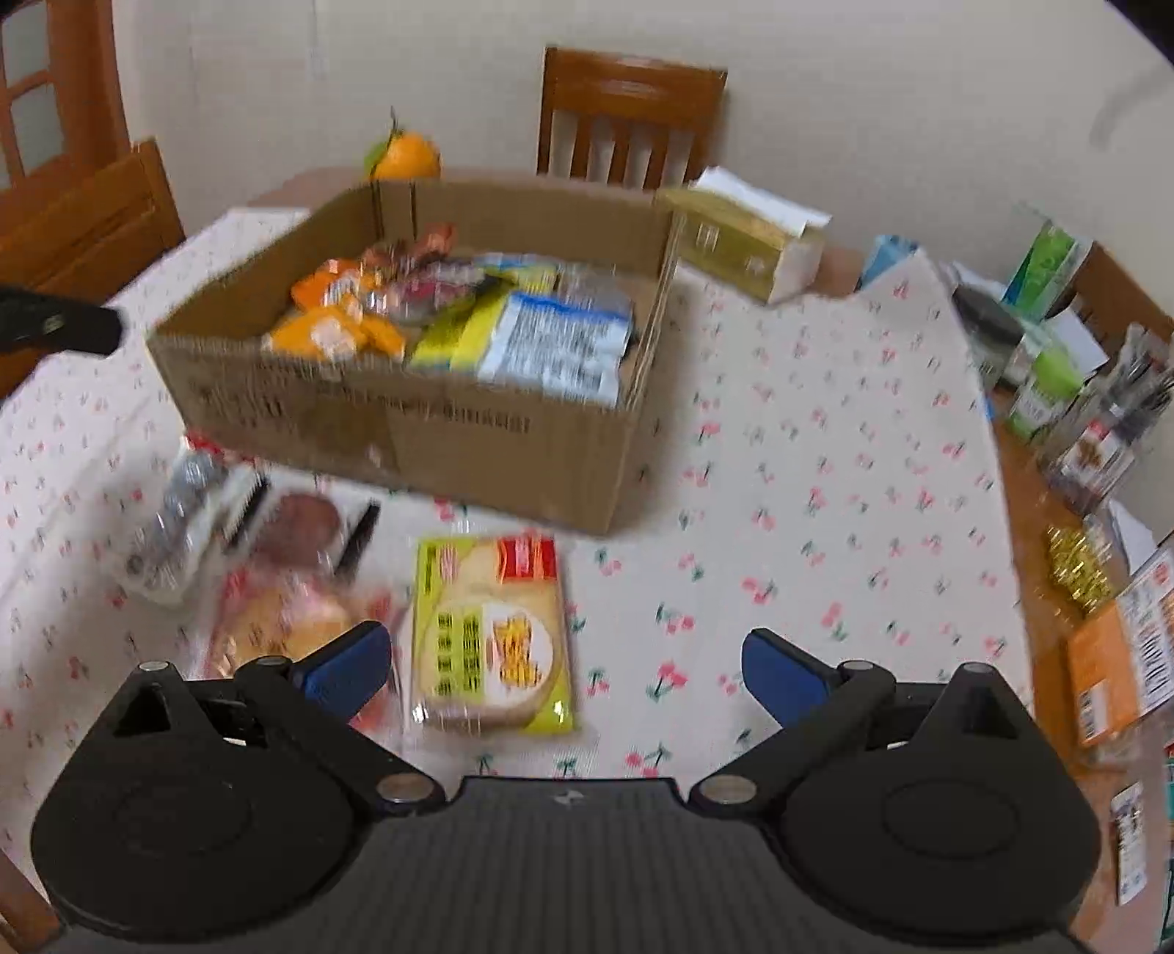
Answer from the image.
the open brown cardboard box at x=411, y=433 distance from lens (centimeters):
22.0
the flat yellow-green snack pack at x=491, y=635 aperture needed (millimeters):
57
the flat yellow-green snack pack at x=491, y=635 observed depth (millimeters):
196
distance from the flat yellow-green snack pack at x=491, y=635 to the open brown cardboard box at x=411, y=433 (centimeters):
9.0
